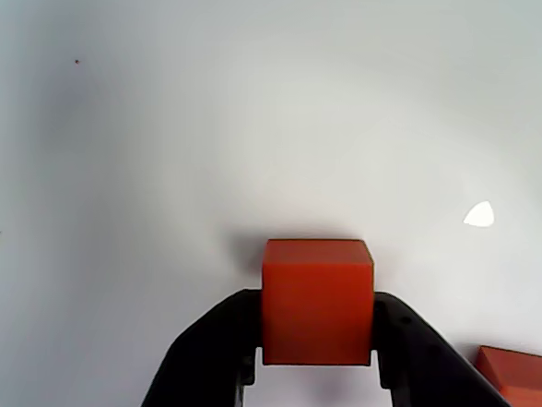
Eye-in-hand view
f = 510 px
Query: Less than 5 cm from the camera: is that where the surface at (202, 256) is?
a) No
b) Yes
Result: a
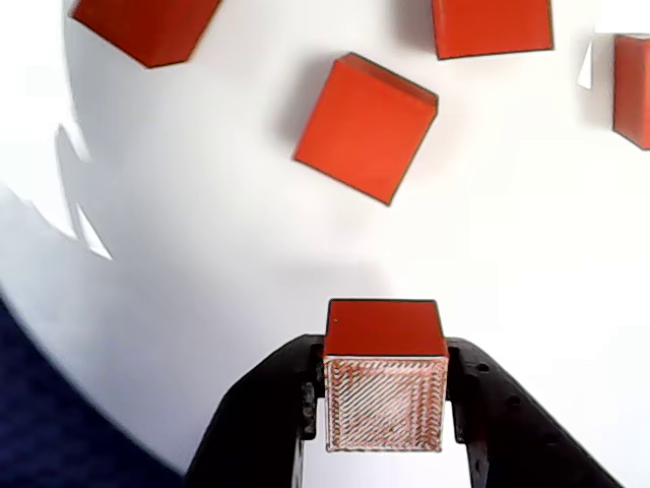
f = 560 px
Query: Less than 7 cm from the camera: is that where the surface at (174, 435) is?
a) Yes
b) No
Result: b
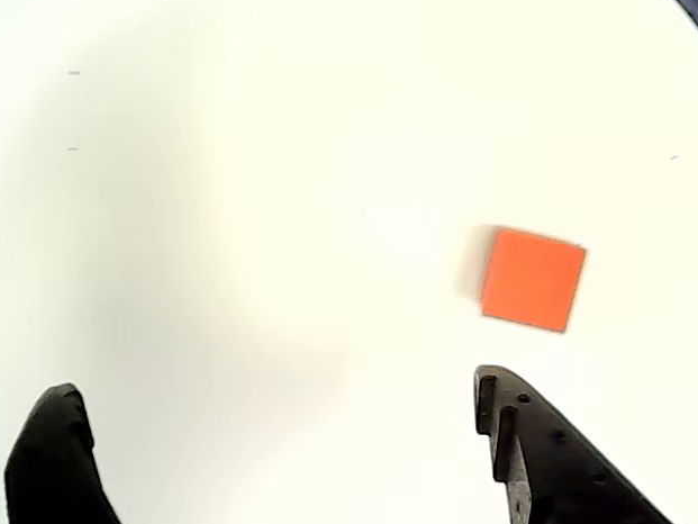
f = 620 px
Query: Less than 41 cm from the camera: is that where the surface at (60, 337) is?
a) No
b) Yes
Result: b
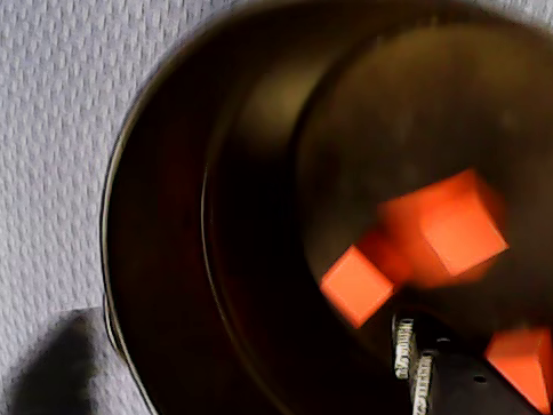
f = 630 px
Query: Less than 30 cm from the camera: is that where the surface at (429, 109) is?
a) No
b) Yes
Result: b
